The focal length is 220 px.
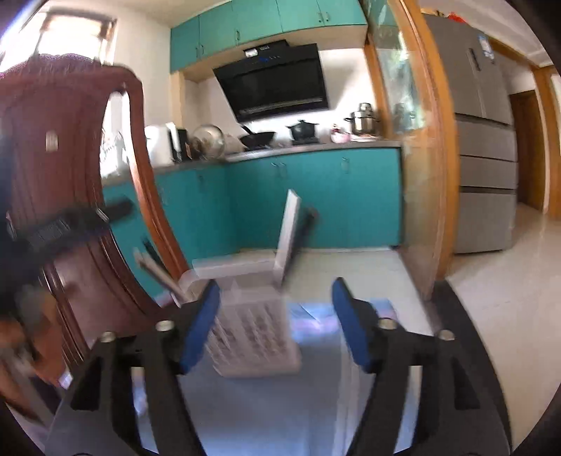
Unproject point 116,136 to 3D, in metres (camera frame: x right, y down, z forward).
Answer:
(-0.693, -0.394, 0.679)

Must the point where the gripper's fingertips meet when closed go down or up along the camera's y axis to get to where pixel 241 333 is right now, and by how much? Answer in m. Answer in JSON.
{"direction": "down", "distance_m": 0.115}

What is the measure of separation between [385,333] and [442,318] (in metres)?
1.020

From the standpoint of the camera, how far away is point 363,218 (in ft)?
4.508

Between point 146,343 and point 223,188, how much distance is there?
4.833 ft

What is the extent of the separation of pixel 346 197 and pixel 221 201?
84.1cm

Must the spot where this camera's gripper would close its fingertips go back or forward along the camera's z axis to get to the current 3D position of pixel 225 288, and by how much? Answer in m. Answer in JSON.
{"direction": "forward", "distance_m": 0.131}

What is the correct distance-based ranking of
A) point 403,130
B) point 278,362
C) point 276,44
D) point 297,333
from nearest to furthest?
point 278,362
point 297,333
point 403,130
point 276,44

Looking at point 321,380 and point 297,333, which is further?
point 297,333

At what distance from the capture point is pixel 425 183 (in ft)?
2.815

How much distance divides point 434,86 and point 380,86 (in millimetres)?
934

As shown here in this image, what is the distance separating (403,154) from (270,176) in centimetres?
90.3

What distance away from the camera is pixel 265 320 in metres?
0.272

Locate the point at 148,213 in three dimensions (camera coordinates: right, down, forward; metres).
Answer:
(-0.227, -0.025, 0.330)

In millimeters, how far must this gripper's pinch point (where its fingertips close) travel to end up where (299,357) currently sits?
221

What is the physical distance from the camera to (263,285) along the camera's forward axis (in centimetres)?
25.5

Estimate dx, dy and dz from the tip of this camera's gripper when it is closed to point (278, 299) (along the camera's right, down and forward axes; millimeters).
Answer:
(1, 54, 133)

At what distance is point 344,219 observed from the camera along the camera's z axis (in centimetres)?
141.3

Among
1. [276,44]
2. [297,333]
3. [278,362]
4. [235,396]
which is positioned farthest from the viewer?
[276,44]

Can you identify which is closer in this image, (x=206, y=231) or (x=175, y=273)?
(x=175, y=273)

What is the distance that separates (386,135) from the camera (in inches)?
56.62

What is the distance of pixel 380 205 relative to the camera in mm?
1315

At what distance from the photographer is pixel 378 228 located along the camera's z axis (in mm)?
1370

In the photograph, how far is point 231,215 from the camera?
1561mm

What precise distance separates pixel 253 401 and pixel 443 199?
3.121 feet

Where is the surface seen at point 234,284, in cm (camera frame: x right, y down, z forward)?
(-5.3, 7.0, 25.9)

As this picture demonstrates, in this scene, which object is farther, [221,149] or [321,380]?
[221,149]
